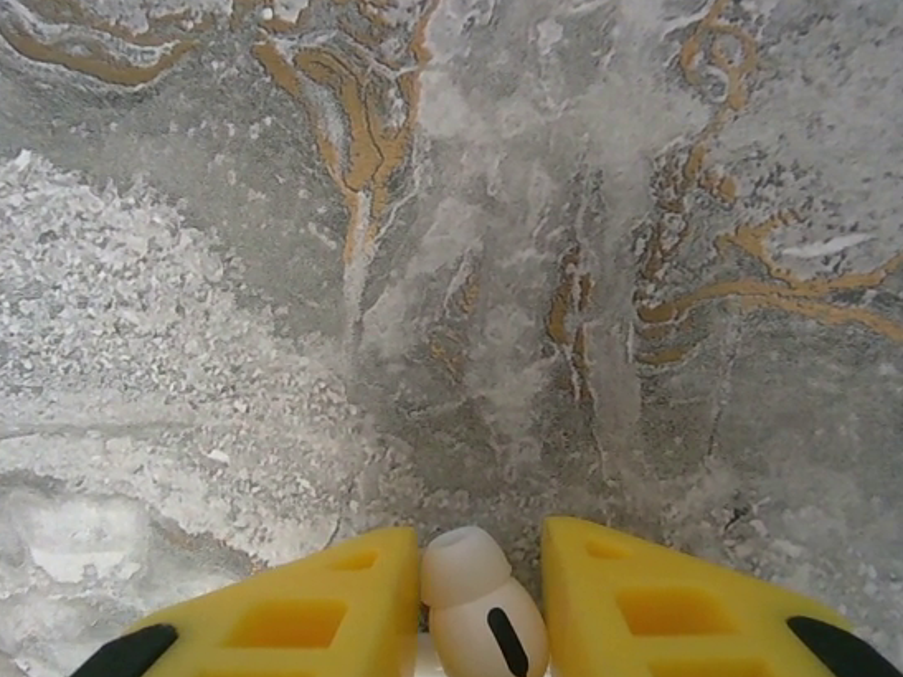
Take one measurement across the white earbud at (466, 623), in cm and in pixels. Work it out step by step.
Physical size ≈ 1.4 cm
Edges: (432, 641), (527, 593)
Size in the image = sqrt((527 - 432)^2 + (641 - 593)^2) = 106 px
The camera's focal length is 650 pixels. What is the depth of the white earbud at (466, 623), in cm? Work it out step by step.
Depth = focal length * physical size / size in the image = 650 * 1.4 / 106 = 8.6 cm
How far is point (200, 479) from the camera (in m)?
0.104
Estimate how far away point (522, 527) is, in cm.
9.5
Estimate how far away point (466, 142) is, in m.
0.091
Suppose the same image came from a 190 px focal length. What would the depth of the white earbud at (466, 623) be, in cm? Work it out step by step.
Depth = focal length * physical size / size in the image = 190 * 1.4 / 106 = 2.5 cm
